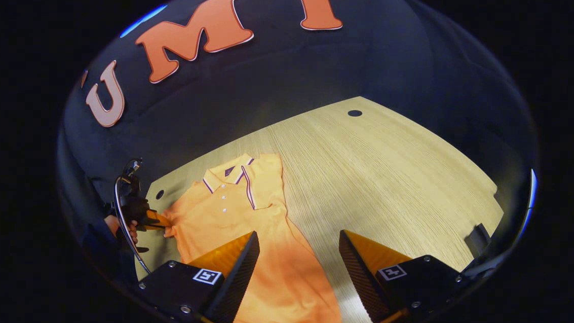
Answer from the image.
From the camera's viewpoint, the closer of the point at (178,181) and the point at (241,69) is the point at (241,69).
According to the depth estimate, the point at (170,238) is 31.0cm from the camera.
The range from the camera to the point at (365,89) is 59.2cm.
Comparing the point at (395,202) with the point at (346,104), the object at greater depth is the point at (346,104).
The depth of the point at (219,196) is 37.5cm.
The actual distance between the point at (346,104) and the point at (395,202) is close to 50.1cm.
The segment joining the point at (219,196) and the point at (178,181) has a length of 28.0cm.
